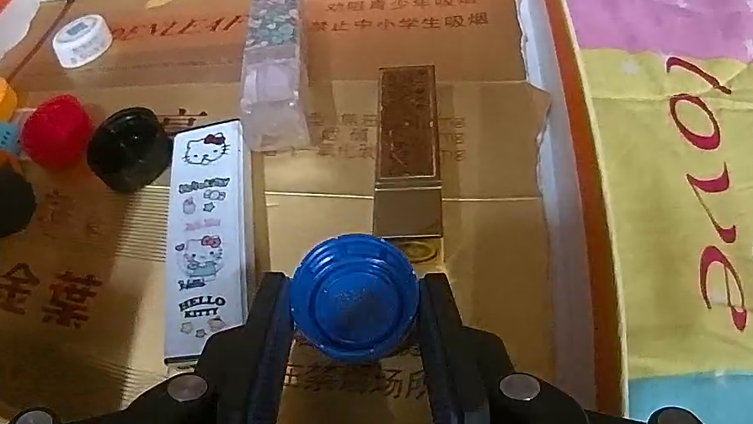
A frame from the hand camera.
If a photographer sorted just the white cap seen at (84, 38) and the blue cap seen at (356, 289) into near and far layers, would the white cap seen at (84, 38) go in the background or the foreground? the background
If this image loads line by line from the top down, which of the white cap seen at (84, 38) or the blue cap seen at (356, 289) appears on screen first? the white cap
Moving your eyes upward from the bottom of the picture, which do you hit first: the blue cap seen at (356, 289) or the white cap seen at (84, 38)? the blue cap
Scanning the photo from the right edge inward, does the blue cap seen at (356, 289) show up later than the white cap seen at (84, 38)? no
